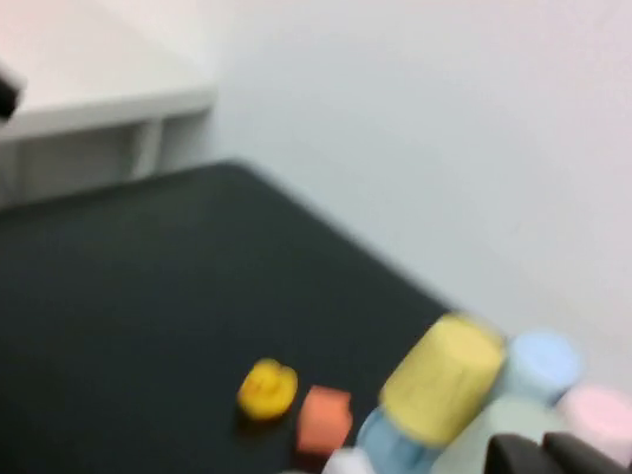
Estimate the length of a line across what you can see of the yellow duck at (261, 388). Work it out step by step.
Real span ~ 4.3 cm
Edges: (244, 380), (291, 403)
Apparent span = sqrt((291 - 244)**2 + (403 - 380)**2) = 52 px
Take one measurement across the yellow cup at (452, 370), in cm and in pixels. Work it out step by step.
Real span ~ 10.0 cm
Edges: (404, 431), (487, 329)
Apparent span = sqrt((487 - 404)**2 + (431 - 329)**2) = 132 px
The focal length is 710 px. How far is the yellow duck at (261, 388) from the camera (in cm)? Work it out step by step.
Depth = focal length * real span / apparent span = 710 * 4.3 / 52 = 58.7 cm
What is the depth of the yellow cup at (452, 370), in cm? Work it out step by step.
Depth = focal length * real span / apparent span = 710 * 10.0 / 132 = 53.8 cm
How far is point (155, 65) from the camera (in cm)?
99.4
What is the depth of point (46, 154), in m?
1.191
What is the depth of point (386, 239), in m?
0.850
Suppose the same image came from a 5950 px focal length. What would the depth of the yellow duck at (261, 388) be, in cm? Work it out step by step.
Depth = focal length * real span / apparent span = 5950 * 4.3 / 52 = 492.0 cm
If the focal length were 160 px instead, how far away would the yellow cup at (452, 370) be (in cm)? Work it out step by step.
Depth = focal length * real span / apparent span = 160 * 10.0 / 132 = 12.1 cm
